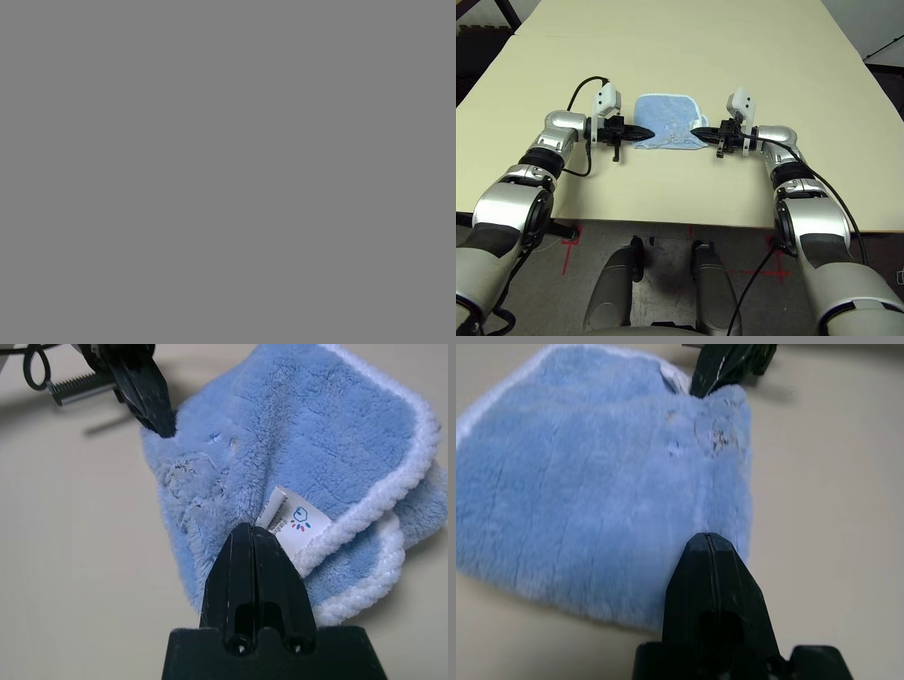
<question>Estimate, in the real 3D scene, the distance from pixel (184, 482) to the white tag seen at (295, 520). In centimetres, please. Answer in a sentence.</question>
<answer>The direct distance between pixel (184, 482) and the white tag seen at (295, 520) works out to 6.5 cm.</answer>
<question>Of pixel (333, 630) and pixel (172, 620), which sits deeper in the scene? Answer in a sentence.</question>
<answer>Of the pair pixel (333, 630) and pixel (172, 620), the one farther out is pixel (172, 620).</answer>
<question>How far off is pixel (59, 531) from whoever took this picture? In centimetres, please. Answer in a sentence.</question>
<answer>Pixel (59, 531) lies at roughly 16.3 cm from the camera.</answer>
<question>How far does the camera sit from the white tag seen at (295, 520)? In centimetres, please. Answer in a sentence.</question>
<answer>The camera sees the white tag seen at (295, 520) at a depth of 12.9 cm.</answer>
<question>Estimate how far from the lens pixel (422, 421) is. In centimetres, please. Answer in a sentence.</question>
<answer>The z-distance from the camera to pixel (422, 421) is 12.0 cm.</answer>
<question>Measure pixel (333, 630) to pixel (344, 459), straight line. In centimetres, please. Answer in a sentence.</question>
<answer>From pixel (333, 630) to pixel (344, 459) it is 9.3 cm.</answer>
